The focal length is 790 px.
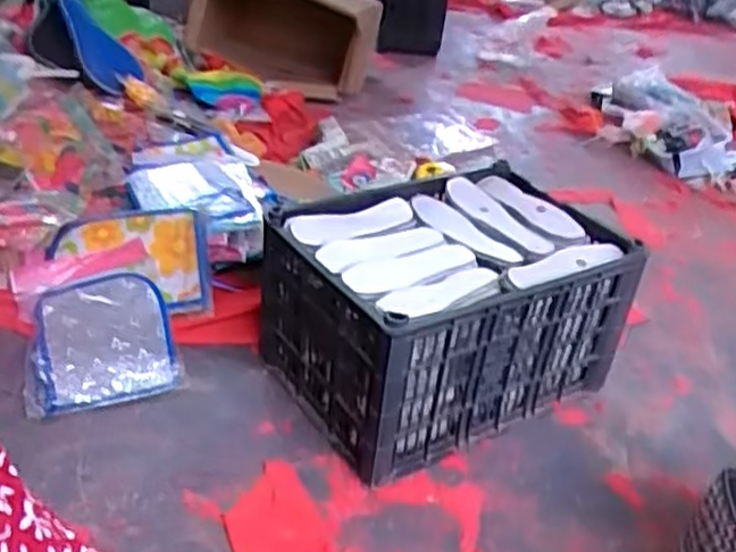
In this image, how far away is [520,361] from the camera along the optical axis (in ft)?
3.826

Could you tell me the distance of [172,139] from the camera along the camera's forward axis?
1.973 metres

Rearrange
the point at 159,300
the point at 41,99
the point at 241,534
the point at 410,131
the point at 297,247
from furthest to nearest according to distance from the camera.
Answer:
the point at 410,131, the point at 41,99, the point at 159,300, the point at 297,247, the point at 241,534

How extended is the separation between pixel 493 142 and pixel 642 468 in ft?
4.076

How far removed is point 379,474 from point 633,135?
4.982 ft

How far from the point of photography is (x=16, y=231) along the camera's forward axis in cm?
139.2

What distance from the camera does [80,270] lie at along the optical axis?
1447 mm

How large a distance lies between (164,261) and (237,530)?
0.602m

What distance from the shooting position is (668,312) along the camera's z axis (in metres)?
1.461

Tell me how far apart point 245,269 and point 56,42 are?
0.966 meters

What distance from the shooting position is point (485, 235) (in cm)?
128.7

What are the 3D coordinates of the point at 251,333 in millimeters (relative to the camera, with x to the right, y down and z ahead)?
(-205, 101, 1383)

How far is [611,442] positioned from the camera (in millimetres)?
1224

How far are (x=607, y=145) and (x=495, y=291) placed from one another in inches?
50.48

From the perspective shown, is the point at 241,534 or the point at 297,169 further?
the point at 297,169

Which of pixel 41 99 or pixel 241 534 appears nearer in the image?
pixel 241 534

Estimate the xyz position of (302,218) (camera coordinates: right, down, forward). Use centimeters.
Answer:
(-10.2, -8.9, 122.4)

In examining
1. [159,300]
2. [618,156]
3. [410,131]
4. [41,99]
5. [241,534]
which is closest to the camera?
[241,534]

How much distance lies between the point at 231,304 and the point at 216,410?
0.267 m

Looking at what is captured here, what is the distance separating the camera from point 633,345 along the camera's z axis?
1398 mm

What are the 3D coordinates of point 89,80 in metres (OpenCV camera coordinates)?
(-0.723, -0.508, 2.036)

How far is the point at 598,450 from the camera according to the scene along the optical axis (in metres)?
1.207
